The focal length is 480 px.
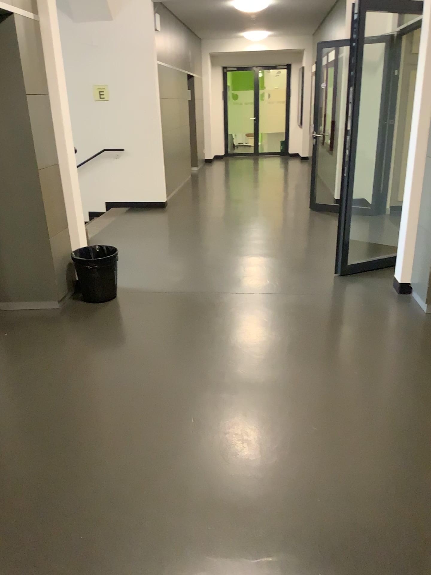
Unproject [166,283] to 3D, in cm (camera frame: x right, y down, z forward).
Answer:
(-43, 2, 429)

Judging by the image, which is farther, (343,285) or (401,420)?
(343,285)

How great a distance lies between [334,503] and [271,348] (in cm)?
130

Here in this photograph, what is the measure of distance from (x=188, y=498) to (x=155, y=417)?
1.91ft

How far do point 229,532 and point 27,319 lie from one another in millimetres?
2488

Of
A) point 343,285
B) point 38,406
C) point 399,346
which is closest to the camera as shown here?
point 38,406

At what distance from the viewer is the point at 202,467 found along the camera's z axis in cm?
210

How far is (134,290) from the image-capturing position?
4.16 meters

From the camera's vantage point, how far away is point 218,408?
8.23ft

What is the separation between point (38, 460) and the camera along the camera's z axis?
2.17 metres

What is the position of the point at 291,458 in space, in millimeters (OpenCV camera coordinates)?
(346, 792, 2139)

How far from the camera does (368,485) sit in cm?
198

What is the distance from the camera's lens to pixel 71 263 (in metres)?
3.78

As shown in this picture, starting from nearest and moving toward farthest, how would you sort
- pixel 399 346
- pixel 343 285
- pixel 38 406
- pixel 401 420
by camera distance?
pixel 401 420 < pixel 38 406 < pixel 399 346 < pixel 343 285

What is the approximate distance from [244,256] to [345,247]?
1.07 metres

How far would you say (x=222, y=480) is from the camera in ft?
6.63

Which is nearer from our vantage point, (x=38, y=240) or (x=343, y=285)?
(x=38, y=240)

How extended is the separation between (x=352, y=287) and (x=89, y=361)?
225 centimetres

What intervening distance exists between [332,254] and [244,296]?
1.40m

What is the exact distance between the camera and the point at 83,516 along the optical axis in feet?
6.11

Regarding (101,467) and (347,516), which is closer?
(347,516)

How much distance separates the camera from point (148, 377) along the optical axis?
2.82 meters

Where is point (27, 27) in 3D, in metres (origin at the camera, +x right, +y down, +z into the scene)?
(-1.29, -1.74, 3.28)
